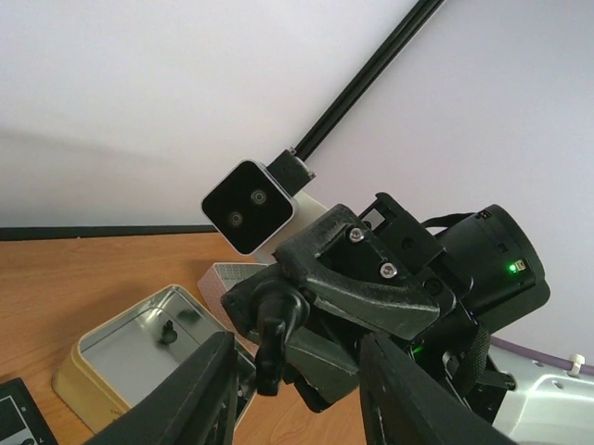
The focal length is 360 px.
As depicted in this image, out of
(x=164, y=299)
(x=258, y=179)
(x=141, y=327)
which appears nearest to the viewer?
(x=258, y=179)

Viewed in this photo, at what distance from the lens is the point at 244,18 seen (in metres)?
0.486

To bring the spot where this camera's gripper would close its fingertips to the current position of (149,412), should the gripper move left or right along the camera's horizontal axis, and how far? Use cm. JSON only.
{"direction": "left", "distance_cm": 2.4}

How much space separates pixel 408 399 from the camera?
64mm

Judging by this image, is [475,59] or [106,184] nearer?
[106,184]

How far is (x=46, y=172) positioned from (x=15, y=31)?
181 millimetres

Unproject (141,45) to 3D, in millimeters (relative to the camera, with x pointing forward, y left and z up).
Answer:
(420, 178, 207)

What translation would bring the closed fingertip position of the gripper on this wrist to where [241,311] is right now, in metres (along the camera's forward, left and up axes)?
(0.011, 0.017, 0.009)

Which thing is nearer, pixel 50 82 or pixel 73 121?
pixel 50 82

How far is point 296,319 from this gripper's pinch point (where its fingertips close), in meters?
0.009

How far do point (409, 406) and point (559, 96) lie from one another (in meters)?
0.774

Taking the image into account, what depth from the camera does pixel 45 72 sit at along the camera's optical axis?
1.226 ft

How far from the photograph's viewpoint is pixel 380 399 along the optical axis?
81 mm

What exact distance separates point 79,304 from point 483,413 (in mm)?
443

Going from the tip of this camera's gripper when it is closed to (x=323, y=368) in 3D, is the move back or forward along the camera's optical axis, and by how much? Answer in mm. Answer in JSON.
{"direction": "forward", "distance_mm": 41}

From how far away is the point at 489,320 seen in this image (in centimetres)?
23.2

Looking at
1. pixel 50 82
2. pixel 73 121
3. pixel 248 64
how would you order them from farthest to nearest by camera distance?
1. pixel 248 64
2. pixel 73 121
3. pixel 50 82

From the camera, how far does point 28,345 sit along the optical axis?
37.0 cm

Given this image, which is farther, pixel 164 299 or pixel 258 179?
pixel 164 299

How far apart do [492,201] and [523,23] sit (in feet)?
1.092

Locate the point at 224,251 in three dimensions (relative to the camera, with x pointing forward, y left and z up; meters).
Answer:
(0.770, 0.148, -0.060)

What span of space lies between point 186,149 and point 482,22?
613 millimetres

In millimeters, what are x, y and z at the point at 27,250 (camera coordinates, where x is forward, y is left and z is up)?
(453, 336, -34)

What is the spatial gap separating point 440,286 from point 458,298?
0.020m

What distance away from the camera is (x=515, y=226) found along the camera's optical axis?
219mm

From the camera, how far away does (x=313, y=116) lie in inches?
31.63

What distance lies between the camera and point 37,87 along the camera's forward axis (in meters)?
0.378
